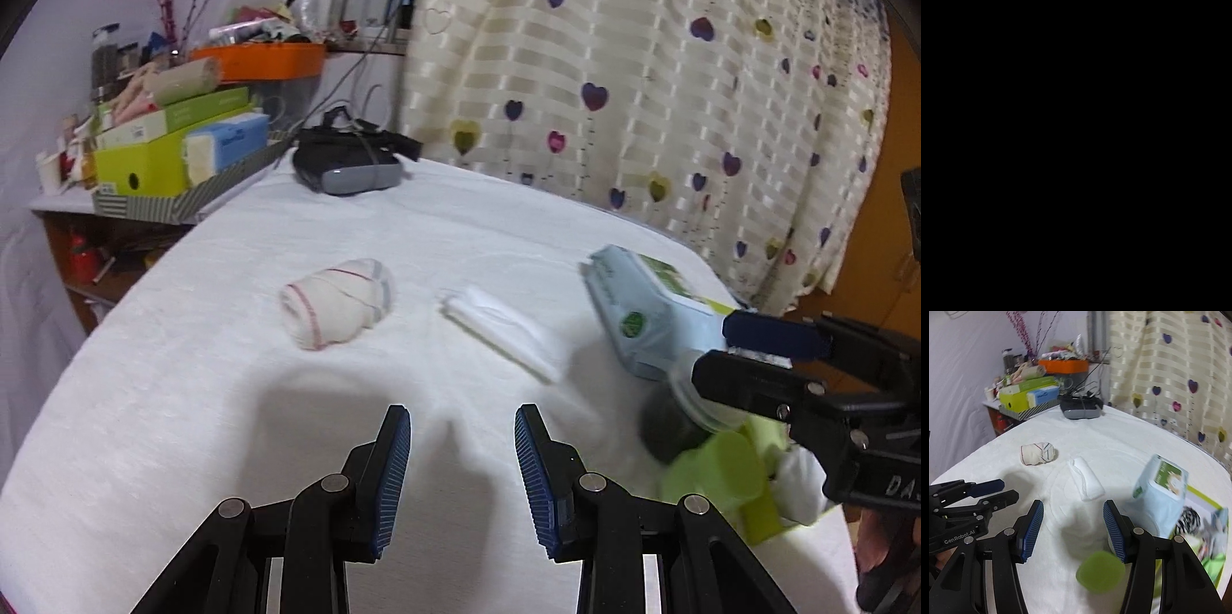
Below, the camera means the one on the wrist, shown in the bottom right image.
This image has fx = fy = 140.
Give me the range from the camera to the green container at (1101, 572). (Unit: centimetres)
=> Maybe 12.0 cm.
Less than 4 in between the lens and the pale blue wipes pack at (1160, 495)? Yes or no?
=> no
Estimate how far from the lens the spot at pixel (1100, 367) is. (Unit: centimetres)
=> Approximately 71.0 cm.
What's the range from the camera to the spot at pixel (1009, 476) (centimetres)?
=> Depth: 29.5 cm.
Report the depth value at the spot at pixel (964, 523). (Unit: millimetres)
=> 85 mm or so.
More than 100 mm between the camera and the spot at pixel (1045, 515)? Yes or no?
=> yes
